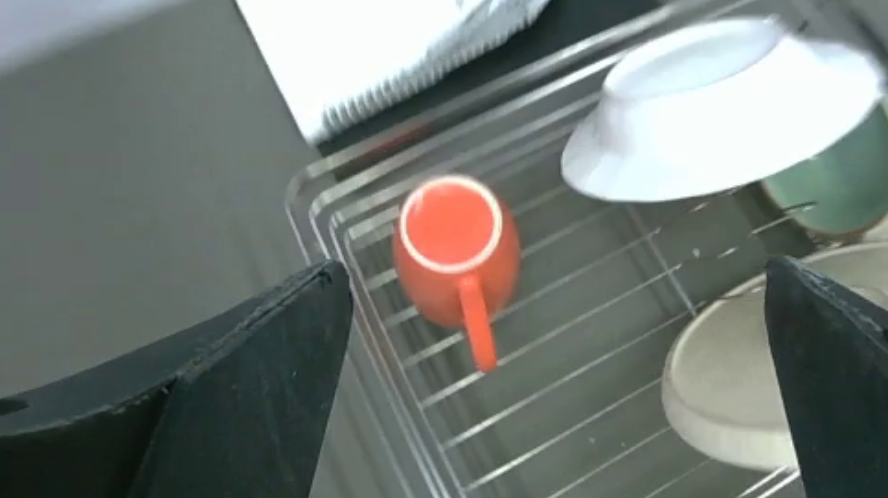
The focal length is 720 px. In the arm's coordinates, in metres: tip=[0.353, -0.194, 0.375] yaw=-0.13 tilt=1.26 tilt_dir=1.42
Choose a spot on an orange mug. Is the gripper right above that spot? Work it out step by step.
Orange mug: pixel (456, 245)
Going straight down, the gripper lands at: (522, 416)
Gap right in the picture ~ -0.040 m
Gap up in the picture ~ 0.082 m
Picture right, in the arm's axes = (cos(yaw), sin(yaw)) = (cos(-0.13), sin(-0.13)) = (0.992, -0.130)
Picture up, in the arm's axes = (-sin(yaw), cos(yaw)) = (0.130, 0.992)
Move = gap right * picture right + gap up * picture up = -0.040 * (0.992, -0.130) + 0.082 * (0.130, 0.992) = (-0.029, 0.087) m
Goal = tip + move = (0.353, -0.194) + (-0.029, 0.087) = (0.324, -0.107) m
Length of the move = sqrt((-0.029)**2 + 0.087**2) = 0.092 m
Lined up (within 0.02 m)? 0.092 >= 0.02, so no
